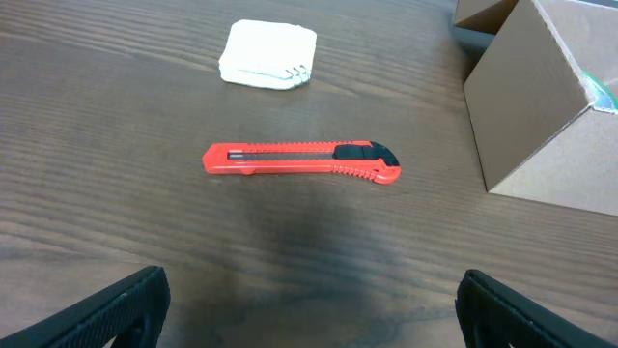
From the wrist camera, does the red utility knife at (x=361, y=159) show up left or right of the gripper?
right
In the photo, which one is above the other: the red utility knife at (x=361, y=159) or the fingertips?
the red utility knife at (x=361, y=159)
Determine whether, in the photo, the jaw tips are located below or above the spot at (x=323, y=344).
above
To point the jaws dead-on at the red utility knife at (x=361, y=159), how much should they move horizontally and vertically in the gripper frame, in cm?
right 3.8, then down 2.3
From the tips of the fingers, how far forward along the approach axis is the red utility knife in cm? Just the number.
15.1
